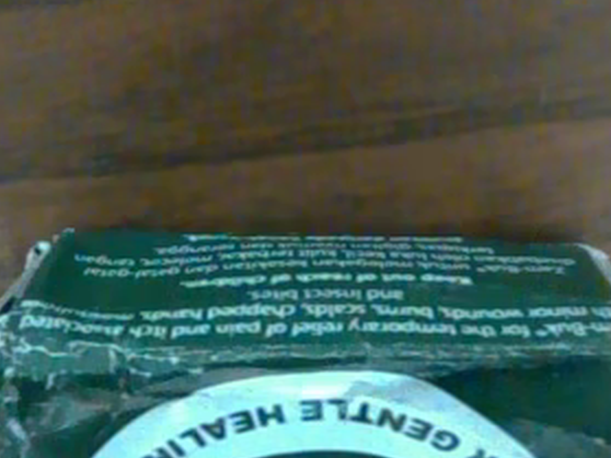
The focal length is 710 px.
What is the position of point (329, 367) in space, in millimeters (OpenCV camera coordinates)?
(2, 12, 60)

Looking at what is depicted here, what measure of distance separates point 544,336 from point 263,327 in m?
0.025

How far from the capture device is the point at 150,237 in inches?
3.12

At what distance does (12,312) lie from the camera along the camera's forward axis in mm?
66

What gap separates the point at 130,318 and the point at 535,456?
0.038 meters

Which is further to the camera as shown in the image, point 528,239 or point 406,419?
point 528,239

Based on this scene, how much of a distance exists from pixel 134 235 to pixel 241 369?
0.027 m

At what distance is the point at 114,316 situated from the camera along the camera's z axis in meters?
0.064

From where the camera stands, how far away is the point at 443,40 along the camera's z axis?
0.076 m

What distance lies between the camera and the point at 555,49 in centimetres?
7.6

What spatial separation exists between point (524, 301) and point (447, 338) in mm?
11

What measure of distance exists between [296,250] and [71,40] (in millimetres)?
32

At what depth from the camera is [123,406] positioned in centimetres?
6.0

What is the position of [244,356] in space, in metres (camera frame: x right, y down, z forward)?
(-0.005, 0.011, 0.060)

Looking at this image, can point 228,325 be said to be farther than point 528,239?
No

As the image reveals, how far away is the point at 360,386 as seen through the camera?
0.060 metres

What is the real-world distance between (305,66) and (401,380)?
3.5 cm

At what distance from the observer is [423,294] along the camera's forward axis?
0.227ft

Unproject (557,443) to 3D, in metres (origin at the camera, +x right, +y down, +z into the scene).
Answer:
(0.022, 0.019, 0.062)

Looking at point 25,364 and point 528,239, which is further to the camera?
point 528,239

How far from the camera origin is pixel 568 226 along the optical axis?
0.083 m
